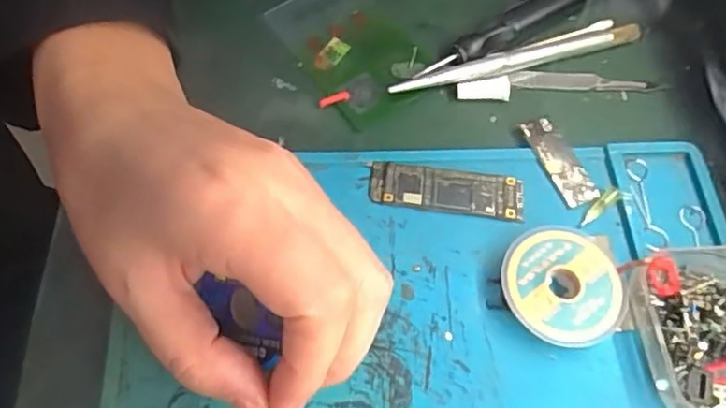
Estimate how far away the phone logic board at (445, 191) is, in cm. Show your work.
Edge pixels: (368, 181), (523, 200)
Actual span: about 6.7 cm
Span in pixels = sqrt((523 - 368)^2 + (200 - 181)^2) = 156 px
Focal length: about 600 px
Distance = focal length * actual span / span in pixels = 600 * 6.7 / 156 = 25.8 cm
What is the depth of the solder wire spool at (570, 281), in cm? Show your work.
Edge pixels: (501, 288), (624, 288)
Actual span: about 4.8 cm
Span in pixels = 624 - 501 = 123 px
Distance = focal length * actual span / span in pixels = 600 * 4.8 / 123 = 23.4 cm
